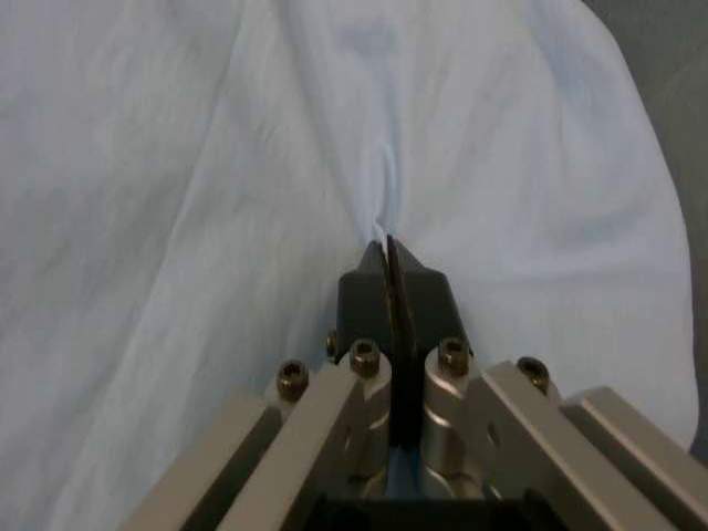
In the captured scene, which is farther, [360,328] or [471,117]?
[471,117]

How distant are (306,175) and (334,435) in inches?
4.23

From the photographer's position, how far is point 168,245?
0.152m

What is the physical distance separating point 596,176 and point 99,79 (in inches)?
8.96

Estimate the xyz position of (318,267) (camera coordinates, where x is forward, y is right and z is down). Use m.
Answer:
(0.158, -0.015, 0.000)

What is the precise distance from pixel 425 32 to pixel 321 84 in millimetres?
52

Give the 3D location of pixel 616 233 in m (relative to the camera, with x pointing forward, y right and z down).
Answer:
(0.160, 0.118, -0.012)

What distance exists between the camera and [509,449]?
7.2 cm

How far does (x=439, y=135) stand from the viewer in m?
0.163

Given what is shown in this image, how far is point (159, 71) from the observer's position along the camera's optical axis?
0.162 meters

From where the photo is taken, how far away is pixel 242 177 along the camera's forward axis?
0.158m

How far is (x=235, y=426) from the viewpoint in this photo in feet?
0.239

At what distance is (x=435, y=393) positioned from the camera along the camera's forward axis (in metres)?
0.089

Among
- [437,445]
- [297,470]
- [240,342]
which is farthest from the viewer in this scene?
[240,342]

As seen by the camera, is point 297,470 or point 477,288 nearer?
point 297,470

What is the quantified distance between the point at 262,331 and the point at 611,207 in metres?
0.159

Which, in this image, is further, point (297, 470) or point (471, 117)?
point (471, 117)

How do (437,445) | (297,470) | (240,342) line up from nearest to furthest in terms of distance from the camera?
(297,470) < (437,445) < (240,342)

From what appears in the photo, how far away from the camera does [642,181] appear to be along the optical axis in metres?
0.161

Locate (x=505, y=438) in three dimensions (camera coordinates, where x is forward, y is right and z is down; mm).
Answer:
(73, 31, 26)

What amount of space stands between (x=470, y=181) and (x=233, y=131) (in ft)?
0.352

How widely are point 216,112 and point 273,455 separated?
13.3 centimetres

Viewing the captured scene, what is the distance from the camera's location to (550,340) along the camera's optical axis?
15.1 centimetres
